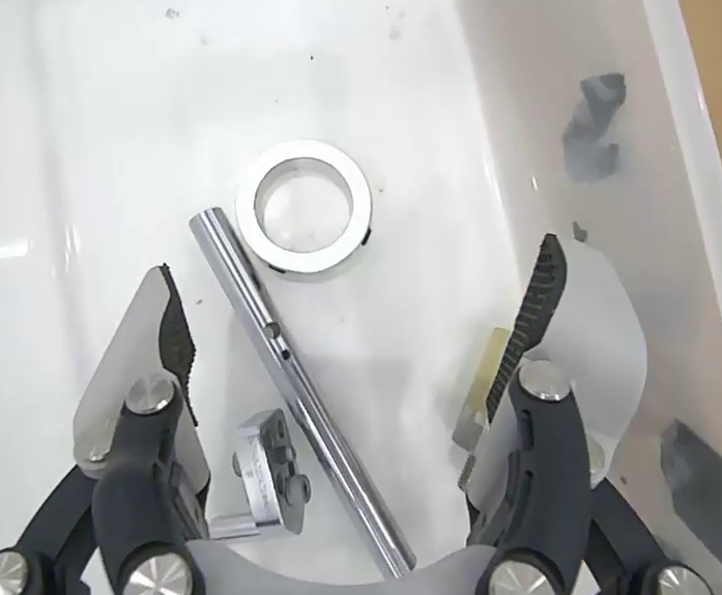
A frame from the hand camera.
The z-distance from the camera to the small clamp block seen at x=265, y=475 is 7.2 inches.
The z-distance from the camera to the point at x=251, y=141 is 8.2 inches.
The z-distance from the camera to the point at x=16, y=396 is 7.9 inches.
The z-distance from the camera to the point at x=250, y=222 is 7.9 inches.
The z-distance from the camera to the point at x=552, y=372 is 3.5 inches.
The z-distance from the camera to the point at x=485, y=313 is 8.3 inches.
